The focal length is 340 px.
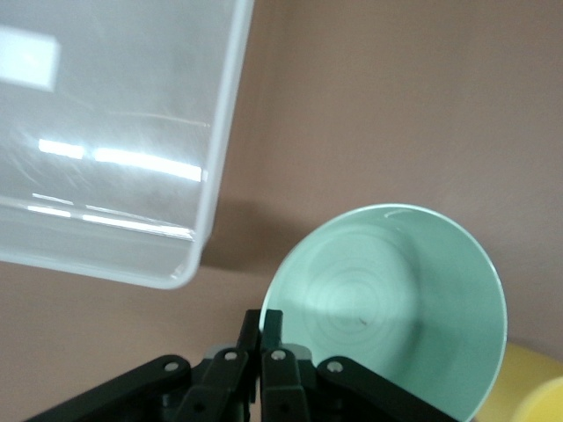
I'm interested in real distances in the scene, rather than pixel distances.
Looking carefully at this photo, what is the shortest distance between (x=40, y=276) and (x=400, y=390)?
26.3 cm

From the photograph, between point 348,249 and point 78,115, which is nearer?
point 348,249

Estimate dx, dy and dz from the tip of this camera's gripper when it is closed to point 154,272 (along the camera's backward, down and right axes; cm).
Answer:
(-0.7, -3.3, -5.5)

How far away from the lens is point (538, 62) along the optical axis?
0.887 feet

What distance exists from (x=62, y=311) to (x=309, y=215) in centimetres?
19.8

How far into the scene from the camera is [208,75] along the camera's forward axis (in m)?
0.252

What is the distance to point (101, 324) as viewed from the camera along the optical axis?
254mm

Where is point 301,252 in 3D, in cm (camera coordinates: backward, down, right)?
(-19.3, 2.1, 1.0)

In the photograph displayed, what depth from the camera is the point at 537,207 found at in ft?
0.901

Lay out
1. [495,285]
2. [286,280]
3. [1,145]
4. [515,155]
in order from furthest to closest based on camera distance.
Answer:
[515,155] > [1,145] > [286,280] > [495,285]

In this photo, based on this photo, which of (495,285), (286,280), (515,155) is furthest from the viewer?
(515,155)

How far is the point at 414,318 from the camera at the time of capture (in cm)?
20.2

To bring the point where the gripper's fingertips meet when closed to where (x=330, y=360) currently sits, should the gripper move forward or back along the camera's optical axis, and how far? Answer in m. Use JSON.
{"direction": "back", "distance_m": 0.052}

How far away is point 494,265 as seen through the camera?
0.900 feet

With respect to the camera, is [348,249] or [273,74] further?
[273,74]

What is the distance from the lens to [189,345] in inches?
10.22

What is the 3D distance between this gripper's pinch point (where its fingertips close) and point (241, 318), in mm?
102

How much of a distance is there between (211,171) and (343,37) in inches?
5.66

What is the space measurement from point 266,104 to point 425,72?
12.7 centimetres

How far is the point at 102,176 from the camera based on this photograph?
9.82 inches

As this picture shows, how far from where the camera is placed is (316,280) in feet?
0.663

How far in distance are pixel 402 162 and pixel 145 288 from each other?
0.720 ft

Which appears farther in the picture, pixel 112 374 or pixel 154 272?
pixel 112 374

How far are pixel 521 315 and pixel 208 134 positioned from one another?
0.948 feet

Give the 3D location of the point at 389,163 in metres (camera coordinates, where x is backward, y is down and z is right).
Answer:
(-0.265, -0.040, 0.082)

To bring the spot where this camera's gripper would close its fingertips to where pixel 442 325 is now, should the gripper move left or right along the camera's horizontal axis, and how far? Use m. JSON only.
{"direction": "right", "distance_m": 0.098}

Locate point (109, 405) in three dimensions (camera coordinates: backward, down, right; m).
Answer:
(-0.092, 0.052, -0.047)
